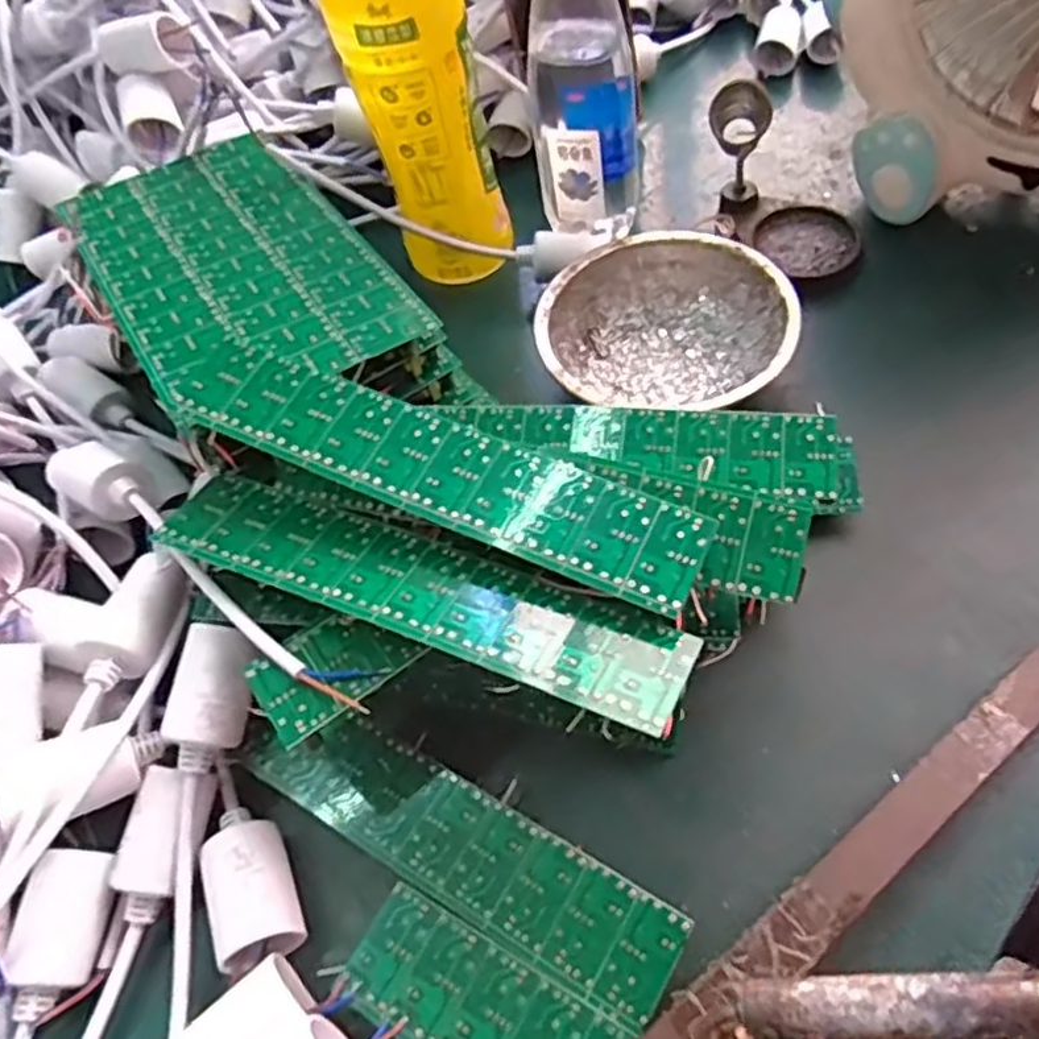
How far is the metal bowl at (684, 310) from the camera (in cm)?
41.3
